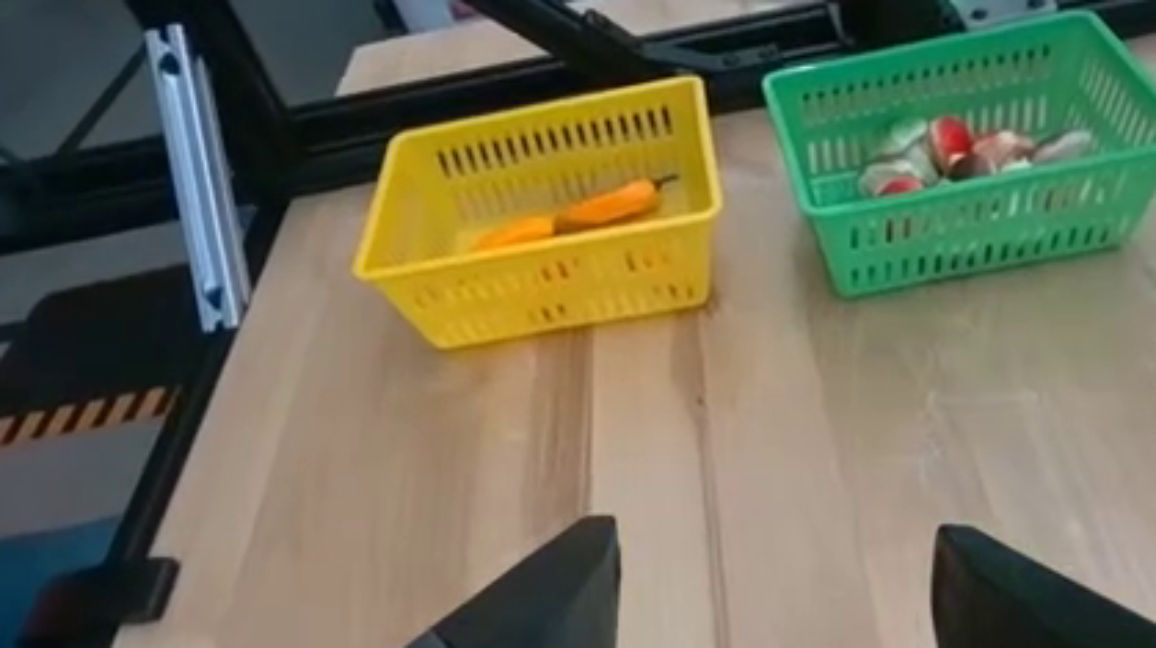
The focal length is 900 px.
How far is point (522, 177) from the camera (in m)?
0.448
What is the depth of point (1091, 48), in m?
0.393
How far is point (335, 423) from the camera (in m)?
0.388
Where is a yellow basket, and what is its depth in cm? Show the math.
Location: (484, 172)
Opposite edges: (358, 248), (717, 186)
Size in pixels = sqrt((717 - 358)^2 + (248 - 186)^2) = 364 px
Physical size ≈ 16.2 cm
Depth = focal length * physical size / size in pixels = 900 * 16.2 / 364 = 40.1 cm
